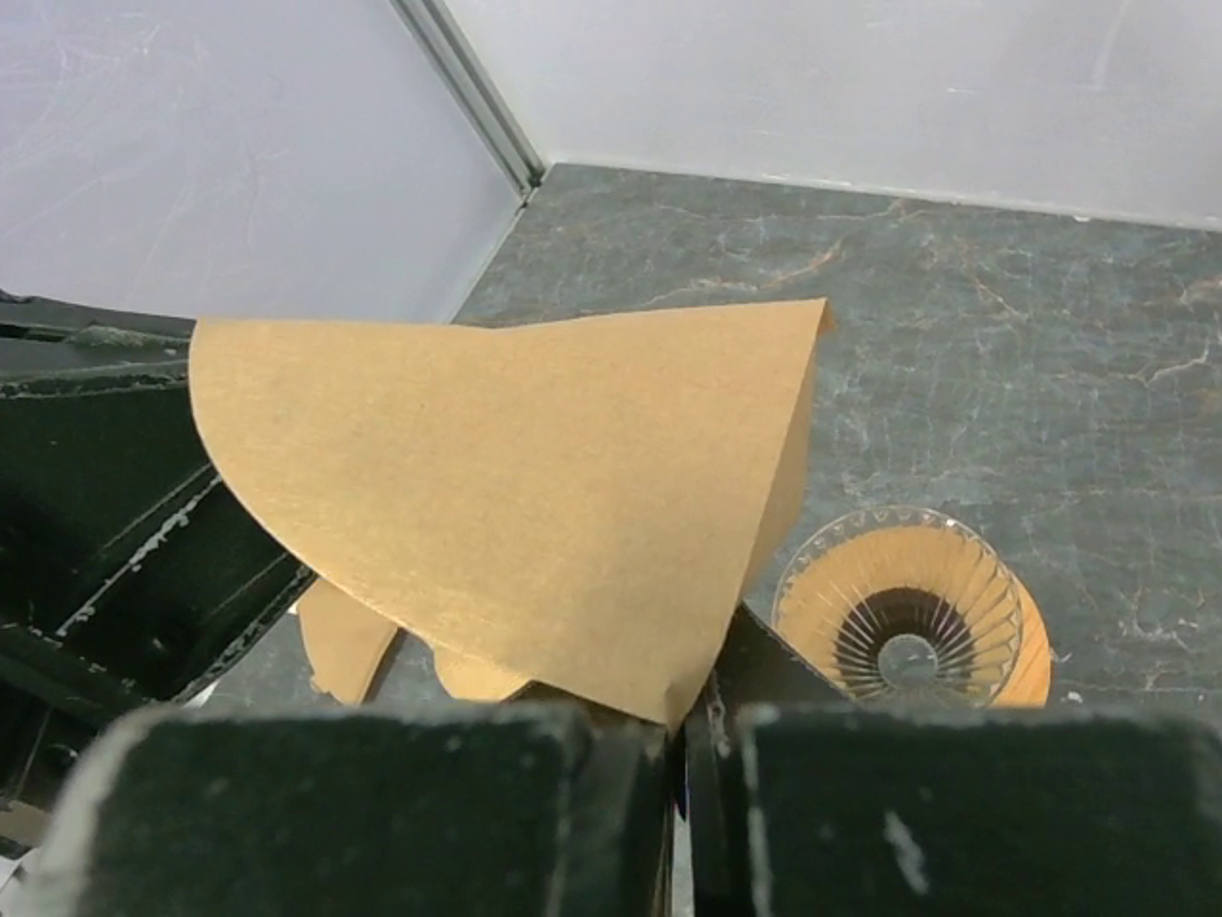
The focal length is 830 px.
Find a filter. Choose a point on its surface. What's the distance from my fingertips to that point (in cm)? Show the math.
Where the fingertips would meet: at (680, 558), depth ≈ 14.9 cm
Filter: at (900, 593), depth ≈ 37.7 cm
Forward = object depth − fingertip depth = 37.7 − 14.9 = 22.8 cm
Right of the fingertips ≈ 9.7 cm
Down from the fingertips ≈ 4.3 cm
Distance = √(forward² + right² + down²) = √(22.8² + 9.7² + 4.3²) = 25.1 cm
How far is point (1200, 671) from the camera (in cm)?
45.0
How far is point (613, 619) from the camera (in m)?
0.094
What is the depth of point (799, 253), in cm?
69.0
